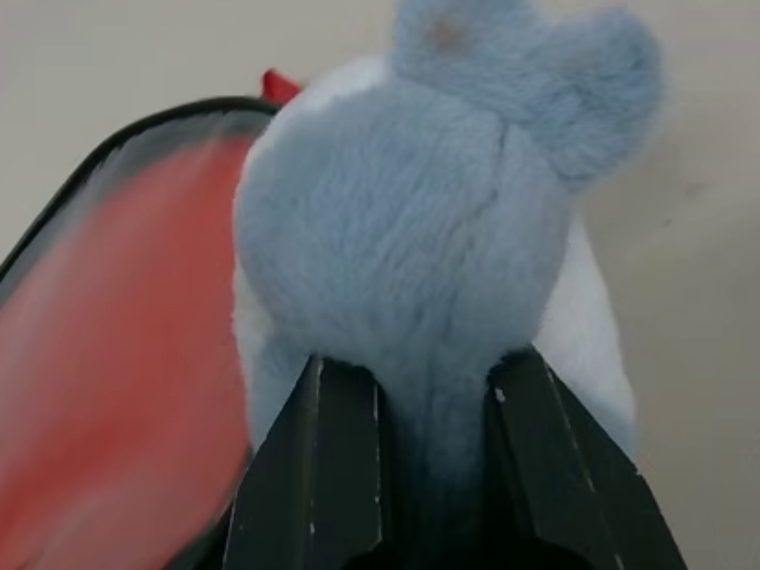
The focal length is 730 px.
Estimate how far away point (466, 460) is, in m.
0.075
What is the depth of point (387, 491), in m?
0.063
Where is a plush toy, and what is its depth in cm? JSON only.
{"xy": [426, 234], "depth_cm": 7.7}
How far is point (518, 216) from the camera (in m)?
0.080
